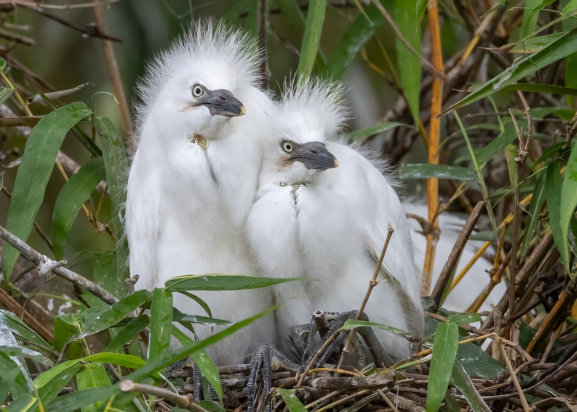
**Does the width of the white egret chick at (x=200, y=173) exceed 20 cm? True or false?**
False.

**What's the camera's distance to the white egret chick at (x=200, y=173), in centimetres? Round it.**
85 cm.

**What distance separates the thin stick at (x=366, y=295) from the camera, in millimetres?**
763 mm.

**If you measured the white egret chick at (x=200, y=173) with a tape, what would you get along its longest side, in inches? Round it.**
12 in.

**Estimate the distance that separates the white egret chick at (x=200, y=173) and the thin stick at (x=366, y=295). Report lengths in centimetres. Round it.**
19 cm.

